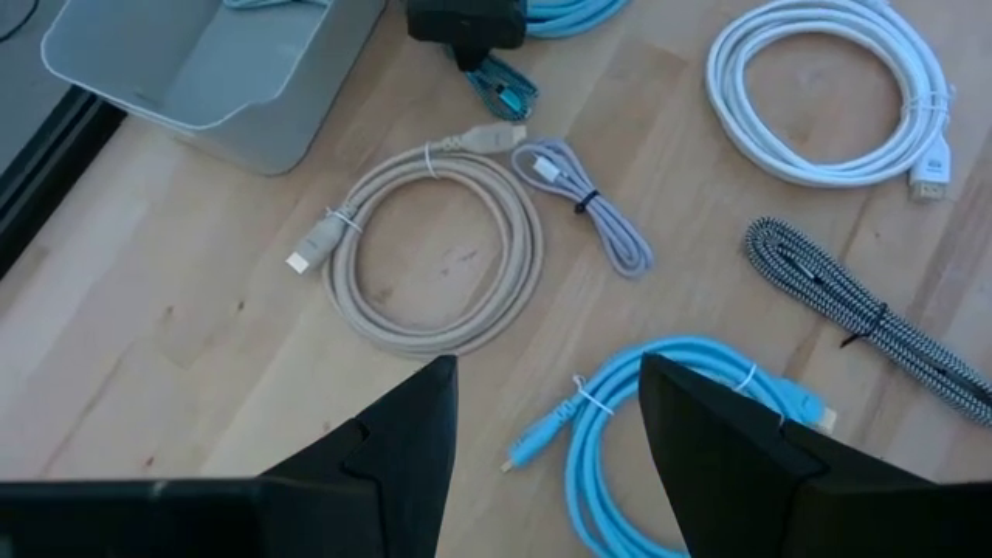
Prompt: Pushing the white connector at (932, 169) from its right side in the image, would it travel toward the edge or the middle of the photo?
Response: the middle

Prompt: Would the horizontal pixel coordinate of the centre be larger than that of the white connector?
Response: no

